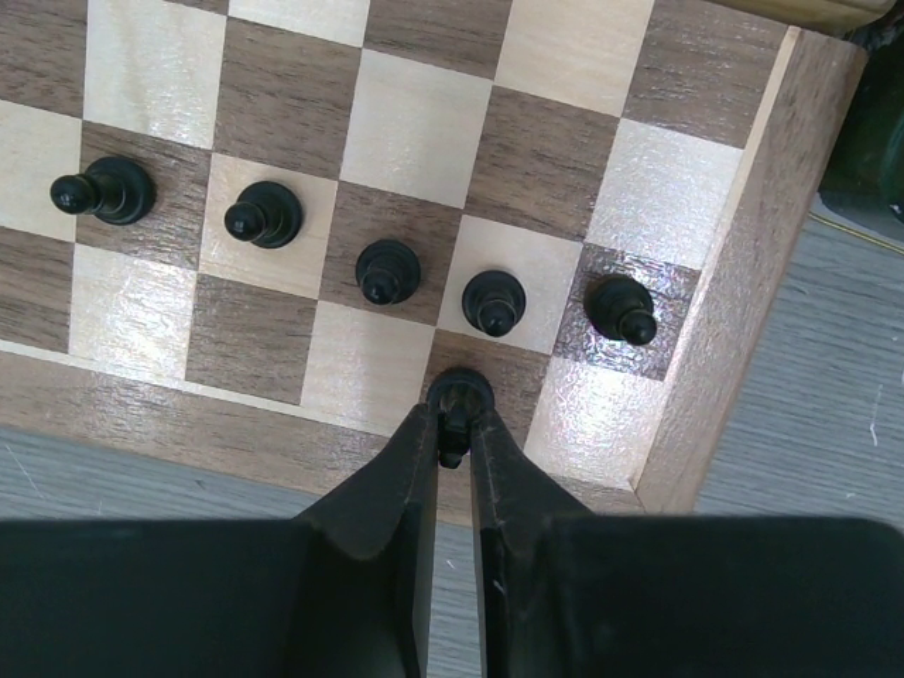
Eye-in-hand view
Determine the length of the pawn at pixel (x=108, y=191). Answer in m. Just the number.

0.023

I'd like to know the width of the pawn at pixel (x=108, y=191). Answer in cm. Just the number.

1.5

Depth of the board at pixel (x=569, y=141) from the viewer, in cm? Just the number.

14.3

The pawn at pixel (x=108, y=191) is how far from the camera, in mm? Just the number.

136

